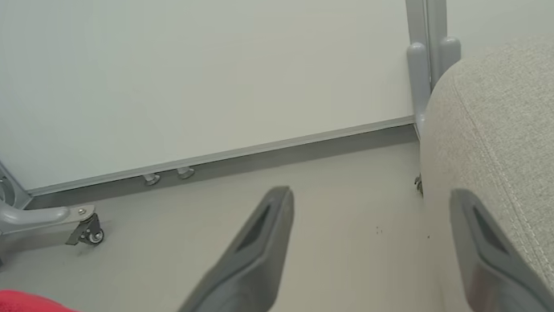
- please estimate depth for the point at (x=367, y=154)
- 88.9 cm
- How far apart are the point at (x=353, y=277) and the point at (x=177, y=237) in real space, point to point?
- 40.5 cm
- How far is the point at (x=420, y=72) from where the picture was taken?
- 75.7 cm
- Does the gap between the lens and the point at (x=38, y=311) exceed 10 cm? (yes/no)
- yes
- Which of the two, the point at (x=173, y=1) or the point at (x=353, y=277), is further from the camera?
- the point at (x=173, y=1)
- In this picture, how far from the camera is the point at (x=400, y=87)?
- 79.7 cm
